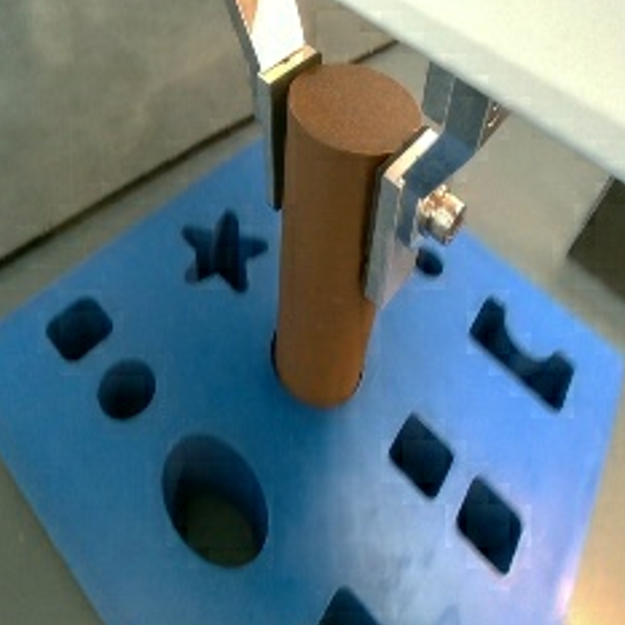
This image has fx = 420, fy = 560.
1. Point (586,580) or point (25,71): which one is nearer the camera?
Point (586,580)
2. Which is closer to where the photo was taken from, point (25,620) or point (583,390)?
Point (25,620)
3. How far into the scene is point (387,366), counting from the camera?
Approx. 7.8 in
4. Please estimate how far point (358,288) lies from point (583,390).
Approx. 5.5 in
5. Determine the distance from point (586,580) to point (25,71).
Approx. 15.2 in
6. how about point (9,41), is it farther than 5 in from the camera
Yep
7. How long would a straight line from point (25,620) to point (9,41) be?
Approx. 9.5 in
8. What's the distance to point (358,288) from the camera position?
Approx. 5.7 in
